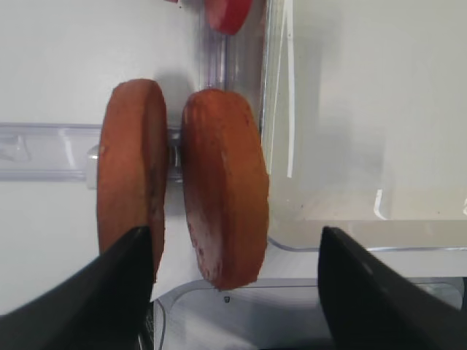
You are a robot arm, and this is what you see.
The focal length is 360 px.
(1) how far do I still have to push forward to be even with the tray at column 365, row 146
A. 0.251 meters
B. 0.171 meters
C. 0.080 meters
D. 0.117 meters
Solution: D
(2) How much do the fingers need to go left or right to get in line with the tray at column 365, row 146?
A. 0.085 meters left
B. 0.085 meters right
Solution: B
